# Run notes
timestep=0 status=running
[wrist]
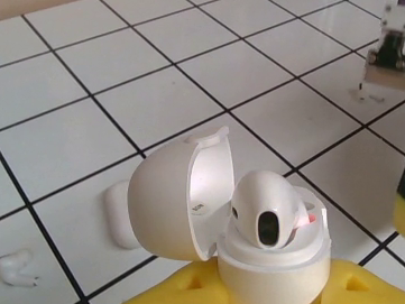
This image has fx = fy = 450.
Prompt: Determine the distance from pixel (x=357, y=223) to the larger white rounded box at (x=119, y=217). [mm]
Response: 189 millimetres

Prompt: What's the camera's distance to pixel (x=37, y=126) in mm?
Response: 439 millimetres

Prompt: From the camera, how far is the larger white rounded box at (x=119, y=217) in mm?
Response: 349 millimetres

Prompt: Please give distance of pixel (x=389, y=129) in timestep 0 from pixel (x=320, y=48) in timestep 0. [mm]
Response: 155 millimetres

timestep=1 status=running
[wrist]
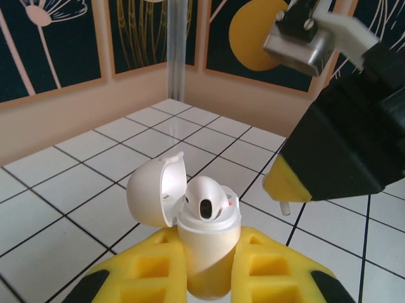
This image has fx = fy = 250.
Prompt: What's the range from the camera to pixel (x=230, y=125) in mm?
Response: 687 millimetres

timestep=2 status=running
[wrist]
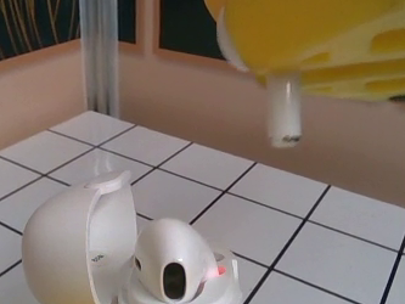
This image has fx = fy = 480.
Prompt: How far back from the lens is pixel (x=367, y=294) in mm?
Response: 439 millimetres

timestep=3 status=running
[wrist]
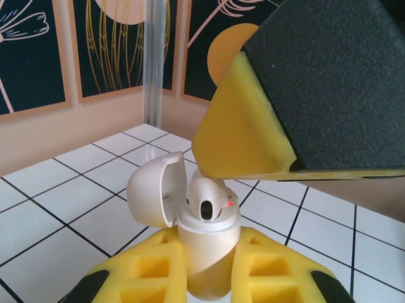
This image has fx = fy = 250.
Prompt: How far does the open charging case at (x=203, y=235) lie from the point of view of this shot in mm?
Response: 74 millimetres

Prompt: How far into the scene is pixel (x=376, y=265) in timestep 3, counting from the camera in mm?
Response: 390 millimetres

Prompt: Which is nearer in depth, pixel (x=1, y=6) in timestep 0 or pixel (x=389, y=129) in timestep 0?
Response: pixel (x=389, y=129) in timestep 0

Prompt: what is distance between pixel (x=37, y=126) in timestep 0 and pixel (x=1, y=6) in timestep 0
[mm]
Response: 227 millimetres

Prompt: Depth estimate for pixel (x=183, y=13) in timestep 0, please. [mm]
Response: 591 millimetres

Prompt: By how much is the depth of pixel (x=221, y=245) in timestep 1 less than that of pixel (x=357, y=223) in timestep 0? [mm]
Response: 282 millimetres

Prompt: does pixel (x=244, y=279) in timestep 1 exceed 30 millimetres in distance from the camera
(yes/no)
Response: yes

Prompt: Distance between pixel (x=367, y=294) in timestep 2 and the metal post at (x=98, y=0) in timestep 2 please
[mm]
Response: 558 millimetres

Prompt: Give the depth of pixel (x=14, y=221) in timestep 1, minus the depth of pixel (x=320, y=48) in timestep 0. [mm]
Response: -172 millimetres

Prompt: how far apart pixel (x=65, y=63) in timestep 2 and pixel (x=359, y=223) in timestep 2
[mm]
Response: 480 millimetres

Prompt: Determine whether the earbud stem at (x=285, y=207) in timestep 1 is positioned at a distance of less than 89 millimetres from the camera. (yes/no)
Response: no

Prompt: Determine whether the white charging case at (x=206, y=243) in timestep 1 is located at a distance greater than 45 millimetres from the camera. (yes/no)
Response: yes

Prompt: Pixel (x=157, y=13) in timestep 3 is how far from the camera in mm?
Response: 662 millimetres

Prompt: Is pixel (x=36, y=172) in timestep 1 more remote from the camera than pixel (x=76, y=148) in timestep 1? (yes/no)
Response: no

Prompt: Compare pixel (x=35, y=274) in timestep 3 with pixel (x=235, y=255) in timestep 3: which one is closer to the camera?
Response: pixel (x=235, y=255) in timestep 3

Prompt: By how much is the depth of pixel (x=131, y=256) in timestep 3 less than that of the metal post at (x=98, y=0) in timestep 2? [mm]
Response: 663 millimetres

